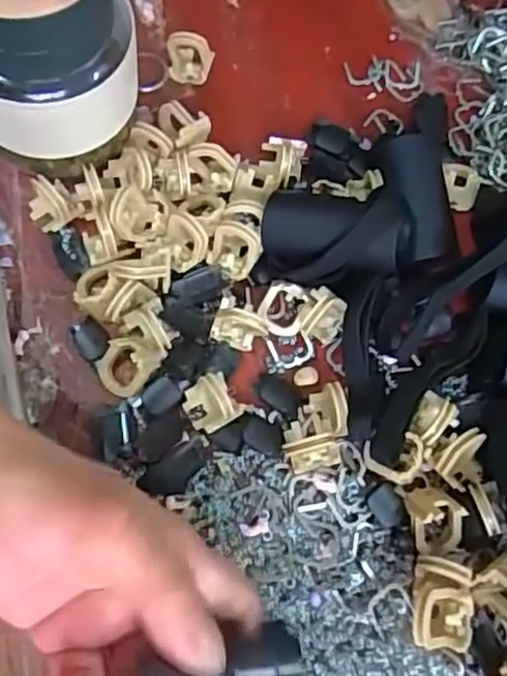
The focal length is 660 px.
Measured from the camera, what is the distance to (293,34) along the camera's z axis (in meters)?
0.348

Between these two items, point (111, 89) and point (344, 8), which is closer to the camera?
point (111, 89)

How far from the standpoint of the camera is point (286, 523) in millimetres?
282

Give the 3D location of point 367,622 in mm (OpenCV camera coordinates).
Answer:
(45, 111, 270)

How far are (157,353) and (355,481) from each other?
0.102 m

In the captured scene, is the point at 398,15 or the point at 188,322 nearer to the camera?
the point at 188,322

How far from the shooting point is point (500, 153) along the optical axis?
33.5 centimetres

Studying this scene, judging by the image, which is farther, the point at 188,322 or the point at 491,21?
the point at 491,21

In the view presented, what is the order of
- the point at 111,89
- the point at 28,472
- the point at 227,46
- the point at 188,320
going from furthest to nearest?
the point at 227,46 → the point at 188,320 → the point at 111,89 → the point at 28,472

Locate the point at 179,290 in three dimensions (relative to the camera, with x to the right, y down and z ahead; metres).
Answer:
(-0.034, -0.022, 0.297)

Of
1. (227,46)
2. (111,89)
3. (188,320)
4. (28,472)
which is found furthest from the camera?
(227,46)

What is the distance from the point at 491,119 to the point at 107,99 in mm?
205

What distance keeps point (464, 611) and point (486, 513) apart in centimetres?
3.8

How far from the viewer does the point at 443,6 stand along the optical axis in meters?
0.367

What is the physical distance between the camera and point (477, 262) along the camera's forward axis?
0.278 meters

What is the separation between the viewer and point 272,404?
29.7 centimetres

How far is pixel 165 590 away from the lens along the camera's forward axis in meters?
0.189

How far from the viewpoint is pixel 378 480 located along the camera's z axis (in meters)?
0.289

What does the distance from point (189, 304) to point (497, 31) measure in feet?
0.761

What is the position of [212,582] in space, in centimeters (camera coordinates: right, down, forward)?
(-1.4, 8.1, 22.7)

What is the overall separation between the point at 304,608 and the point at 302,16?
297mm

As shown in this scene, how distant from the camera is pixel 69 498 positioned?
0.194 metres

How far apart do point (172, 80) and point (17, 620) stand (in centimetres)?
25.5
